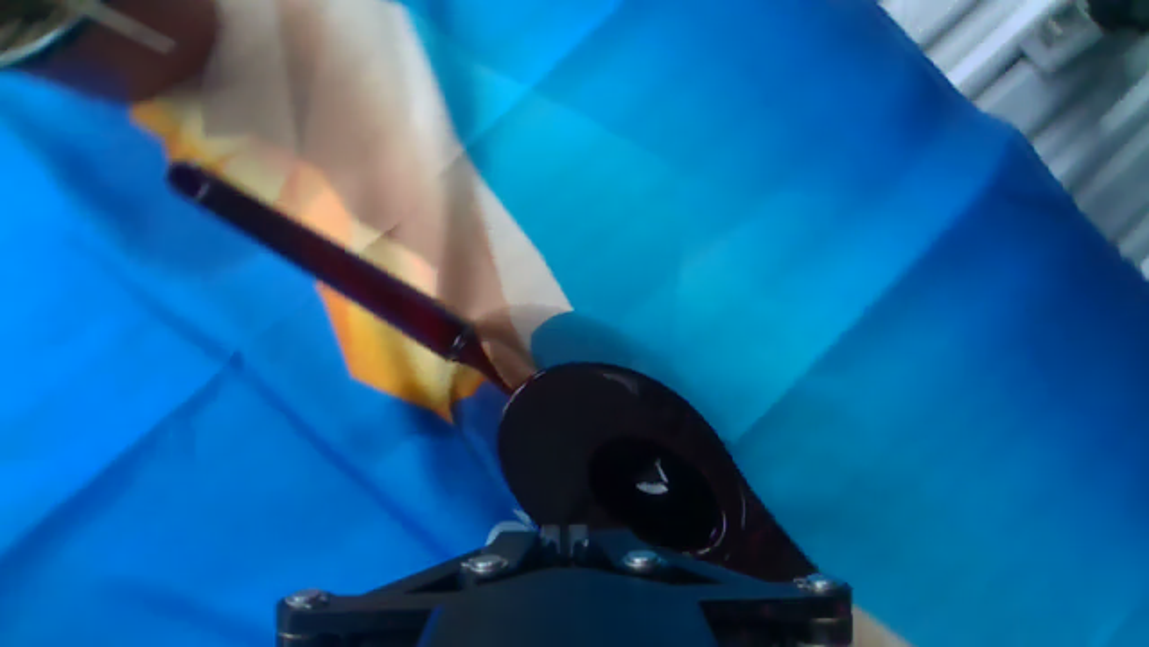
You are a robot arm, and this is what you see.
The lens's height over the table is 45 cm.
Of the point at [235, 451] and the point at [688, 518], the point at [235, 451] is lower.
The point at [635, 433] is 14 cm above the table.
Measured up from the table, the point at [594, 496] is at 14 cm.
